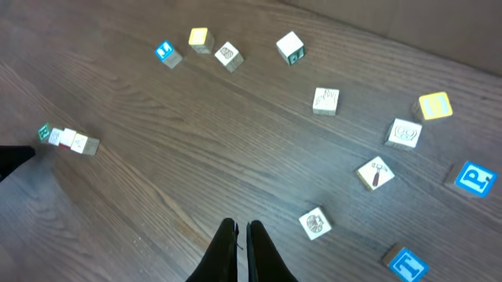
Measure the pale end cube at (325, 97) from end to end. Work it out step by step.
Actual size ≈ 3.4 cm
Edges: (323, 114), (327, 88)
Size in the image = sqrt((327 - 323)^2 + (114 - 88)^2) = 26 px
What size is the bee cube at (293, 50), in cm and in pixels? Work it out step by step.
Actual size ≈ 3.9 cm
Edges: (283, 37), (299, 58)
Size in the image = sqrt((299 - 283)^2 + (58 - 37)^2) = 26 px
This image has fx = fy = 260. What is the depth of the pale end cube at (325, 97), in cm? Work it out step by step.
Distance from the camera = focal length * actual size / size in the image = 260 * 3.4 / 26 = 34.0 cm
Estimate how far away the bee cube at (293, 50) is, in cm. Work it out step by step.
Distance from the camera = focal length * actual size / size in the image = 260 * 3.9 / 26 = 39.0 cm
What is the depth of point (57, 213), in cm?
47.6
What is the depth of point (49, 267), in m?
0.46
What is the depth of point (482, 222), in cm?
28.5
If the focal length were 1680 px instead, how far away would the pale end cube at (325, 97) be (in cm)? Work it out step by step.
Distance from the camera = focal length * actual size / size in the image = 1680 * 3.4 / 26 = 219.7 cm
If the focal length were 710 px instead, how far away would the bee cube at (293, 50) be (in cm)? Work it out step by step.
Distance from the camera = focal length * actual size / size in the image = 710 * 3.9 / 26 = 106.5 cm
